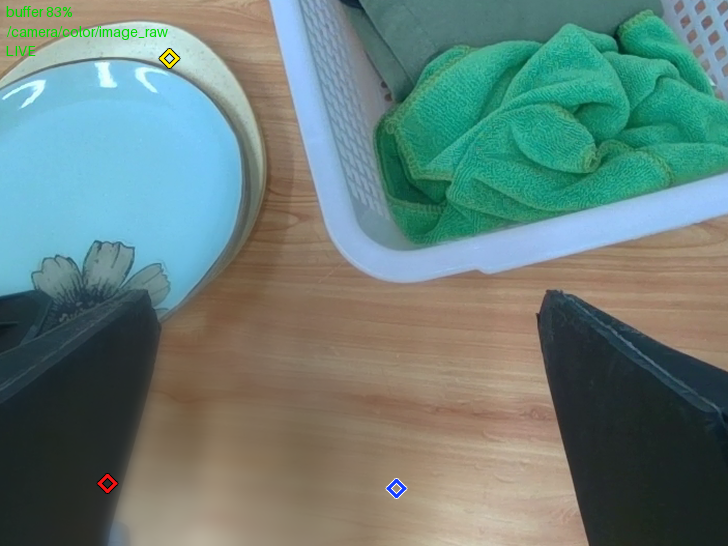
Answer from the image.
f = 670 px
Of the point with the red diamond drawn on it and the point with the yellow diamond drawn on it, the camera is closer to the point with the red diamond drawn on it.
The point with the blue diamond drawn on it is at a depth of 0.38 m.
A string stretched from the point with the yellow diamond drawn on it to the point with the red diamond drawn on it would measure 0.36 m.
